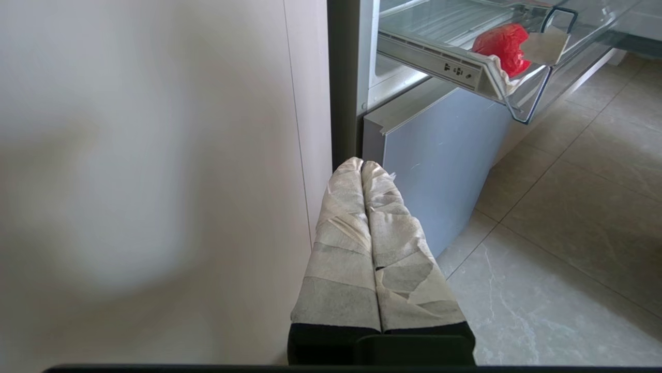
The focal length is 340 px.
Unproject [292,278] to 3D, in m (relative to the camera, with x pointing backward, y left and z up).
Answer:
(-0.730, 0.086, -0.191)

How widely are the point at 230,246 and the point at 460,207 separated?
806 mm

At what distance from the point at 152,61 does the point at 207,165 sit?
139 millimetres

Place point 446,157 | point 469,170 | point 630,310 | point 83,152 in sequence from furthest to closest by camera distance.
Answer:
point 630,310
point 469,170
point 446,157
point 83,152

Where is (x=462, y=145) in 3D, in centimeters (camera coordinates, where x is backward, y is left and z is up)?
(-79.1, -30.5, 10.5)

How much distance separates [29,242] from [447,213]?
939 millimetres

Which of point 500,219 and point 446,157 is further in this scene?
point 500,219

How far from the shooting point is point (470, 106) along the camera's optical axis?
2.298 ft

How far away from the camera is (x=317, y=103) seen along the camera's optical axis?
0.499 metres

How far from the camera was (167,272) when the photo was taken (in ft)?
1.508

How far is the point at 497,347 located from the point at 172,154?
3.693 ft

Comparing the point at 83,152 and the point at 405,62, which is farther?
the point at 405,62

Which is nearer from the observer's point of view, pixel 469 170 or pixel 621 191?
pixel 469 170

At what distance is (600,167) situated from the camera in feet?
5.310

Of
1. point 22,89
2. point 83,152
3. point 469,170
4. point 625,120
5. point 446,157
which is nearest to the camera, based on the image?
point 22,89

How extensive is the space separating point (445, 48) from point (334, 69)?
0.160 m

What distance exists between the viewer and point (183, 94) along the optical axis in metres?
0.346

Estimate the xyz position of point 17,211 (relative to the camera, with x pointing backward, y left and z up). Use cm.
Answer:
(-29.4, 27.8, -1.9)

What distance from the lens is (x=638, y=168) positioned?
63.33 inches

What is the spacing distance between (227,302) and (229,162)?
292 millimetres

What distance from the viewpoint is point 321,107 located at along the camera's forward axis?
0.512 meters

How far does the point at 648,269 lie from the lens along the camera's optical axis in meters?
1.244

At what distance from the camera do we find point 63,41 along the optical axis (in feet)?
0.842
